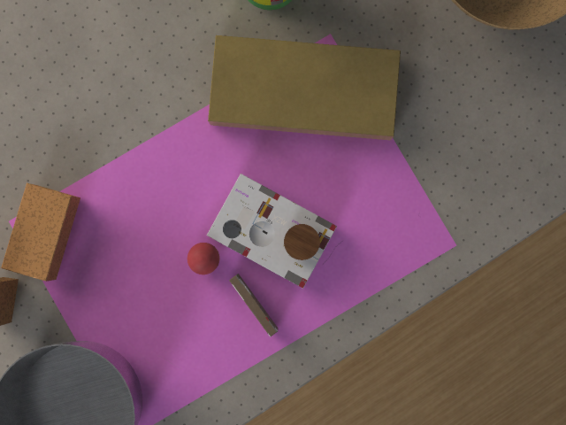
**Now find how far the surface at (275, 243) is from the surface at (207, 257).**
7.1 centimetres.

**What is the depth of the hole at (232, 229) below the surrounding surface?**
1.7 centimetres.

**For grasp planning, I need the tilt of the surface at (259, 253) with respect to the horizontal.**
0°.

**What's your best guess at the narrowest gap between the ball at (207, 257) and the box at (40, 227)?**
12.9 centimetres.

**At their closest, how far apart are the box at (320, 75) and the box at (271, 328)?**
15.5 centimetres.

